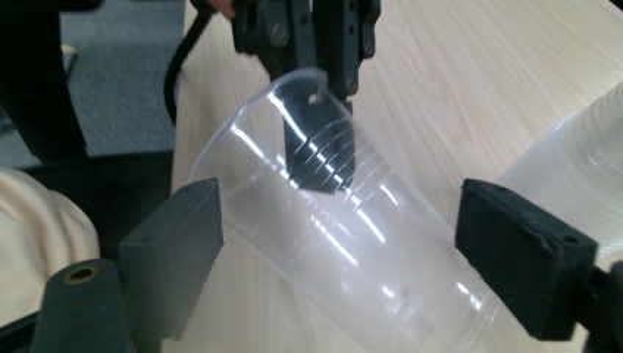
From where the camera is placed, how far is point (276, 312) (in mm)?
196

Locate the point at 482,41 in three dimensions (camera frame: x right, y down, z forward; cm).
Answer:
(20.7, -16.2, 38.2)

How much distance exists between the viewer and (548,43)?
0.39 meters

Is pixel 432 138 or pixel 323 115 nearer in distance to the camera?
pixel 323 115

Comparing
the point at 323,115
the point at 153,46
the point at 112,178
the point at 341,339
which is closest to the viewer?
the point at 323,115

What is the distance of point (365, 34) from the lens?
0.15 metres

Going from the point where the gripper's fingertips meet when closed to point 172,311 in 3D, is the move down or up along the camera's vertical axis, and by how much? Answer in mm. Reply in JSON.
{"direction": "down", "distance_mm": 22}

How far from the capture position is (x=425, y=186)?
0.26 meters

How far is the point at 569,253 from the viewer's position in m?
0.06

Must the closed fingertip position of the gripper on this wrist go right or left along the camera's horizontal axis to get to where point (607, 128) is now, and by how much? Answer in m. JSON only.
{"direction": "right", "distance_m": 0.126}

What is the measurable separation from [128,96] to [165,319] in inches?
51.06

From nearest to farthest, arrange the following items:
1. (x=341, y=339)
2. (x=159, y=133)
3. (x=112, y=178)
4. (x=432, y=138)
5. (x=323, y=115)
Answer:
(x=323, y=115) → (x=341, y=339) → (x=432, y=138) → (x=112, y=178) → (x=159, y=133)

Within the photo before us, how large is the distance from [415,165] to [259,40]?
7.47 inches

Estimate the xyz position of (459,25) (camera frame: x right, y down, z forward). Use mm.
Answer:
(186, -189, 399)

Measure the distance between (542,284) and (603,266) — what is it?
0.771 feet

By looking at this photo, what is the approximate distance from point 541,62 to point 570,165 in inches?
11.12

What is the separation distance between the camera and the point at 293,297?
0.20m

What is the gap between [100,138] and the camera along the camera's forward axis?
1.05 metres

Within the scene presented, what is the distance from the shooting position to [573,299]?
0.07 m

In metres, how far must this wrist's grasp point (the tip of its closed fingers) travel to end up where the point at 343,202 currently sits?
0.04

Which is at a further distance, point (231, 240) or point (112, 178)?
point (112, 178)

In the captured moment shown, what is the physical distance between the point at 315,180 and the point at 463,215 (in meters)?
0.06

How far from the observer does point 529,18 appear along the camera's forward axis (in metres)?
0.42

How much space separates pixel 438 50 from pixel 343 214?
300 millimetres

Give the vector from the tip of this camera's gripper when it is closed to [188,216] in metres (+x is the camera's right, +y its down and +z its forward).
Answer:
(-0.037, 0.003, -0.038)

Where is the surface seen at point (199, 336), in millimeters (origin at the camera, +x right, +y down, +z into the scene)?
(-65, 93, 185)
